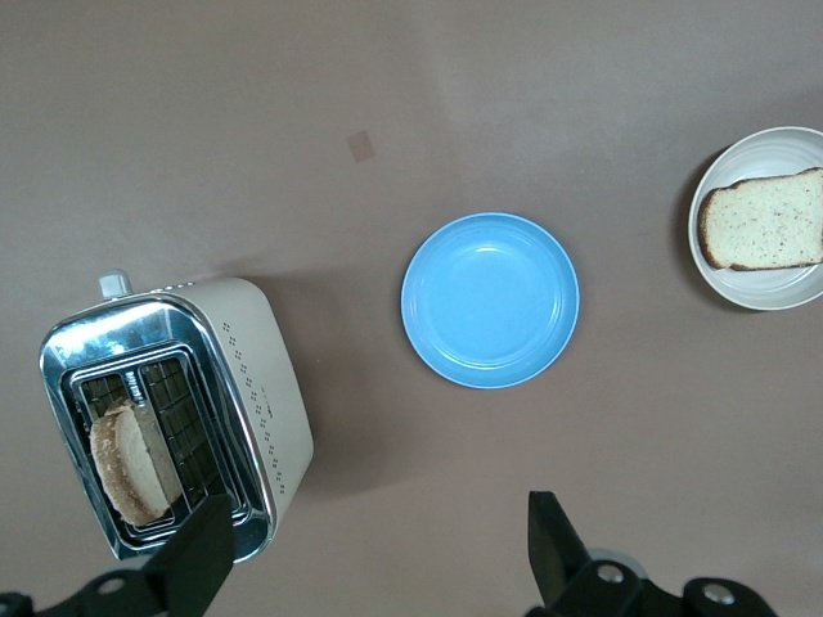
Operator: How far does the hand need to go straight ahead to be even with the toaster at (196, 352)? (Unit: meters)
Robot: 0.243 meters.
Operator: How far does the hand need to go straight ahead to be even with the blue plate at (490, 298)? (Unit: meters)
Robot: 0.410 meters.
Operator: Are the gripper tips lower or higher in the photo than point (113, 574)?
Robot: Higher.
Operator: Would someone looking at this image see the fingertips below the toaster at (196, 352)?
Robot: Yes.
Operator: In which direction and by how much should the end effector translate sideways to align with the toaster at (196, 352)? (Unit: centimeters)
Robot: Left 17.0 centimeters.
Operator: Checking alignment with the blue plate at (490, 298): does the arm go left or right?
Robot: Right.
